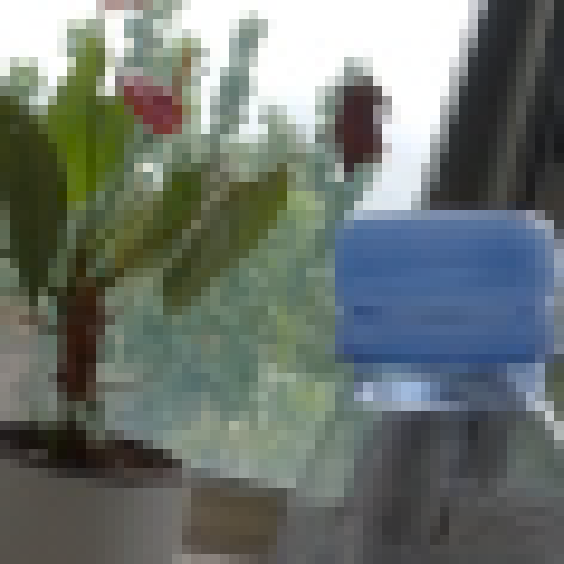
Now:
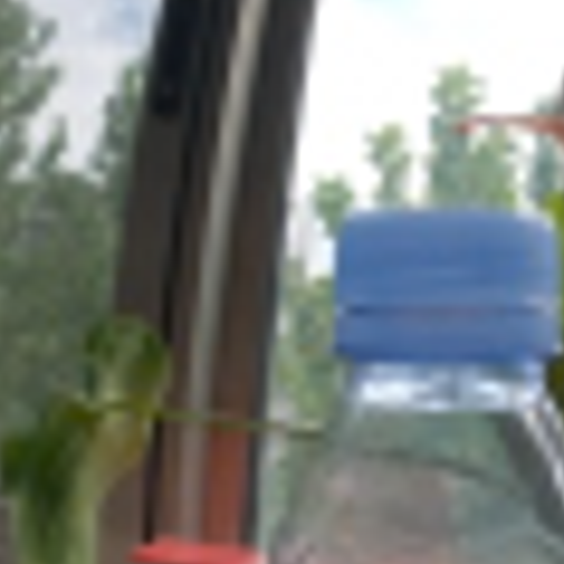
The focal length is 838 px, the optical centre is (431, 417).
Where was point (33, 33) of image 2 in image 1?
out of view
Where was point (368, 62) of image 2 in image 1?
out of view
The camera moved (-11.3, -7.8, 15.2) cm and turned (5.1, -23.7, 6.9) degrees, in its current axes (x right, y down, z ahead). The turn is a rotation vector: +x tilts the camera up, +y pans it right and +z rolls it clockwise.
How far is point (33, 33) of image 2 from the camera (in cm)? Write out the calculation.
Match in image 1: out of view, so can't triangulate
Depth by eye ≈ 76.4 cm
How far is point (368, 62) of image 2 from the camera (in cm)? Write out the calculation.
Match in image 1: out of view, so can't triangulate
Depth by eye ≈ 78.4 cm
